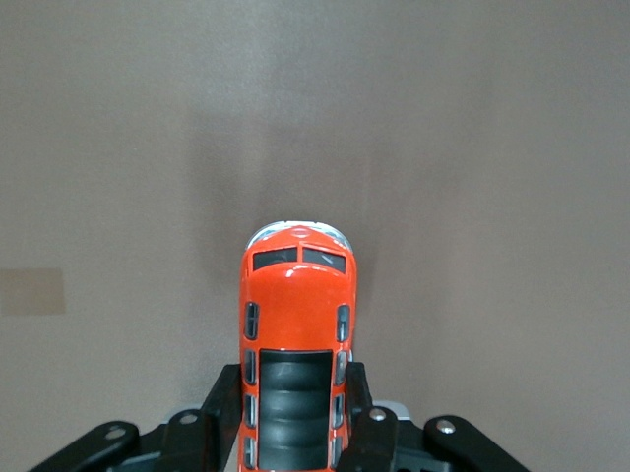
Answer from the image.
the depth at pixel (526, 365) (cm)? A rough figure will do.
About 21 cm.
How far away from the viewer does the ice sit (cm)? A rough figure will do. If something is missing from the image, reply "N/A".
N/A
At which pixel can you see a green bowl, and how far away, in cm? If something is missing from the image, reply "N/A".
N/A
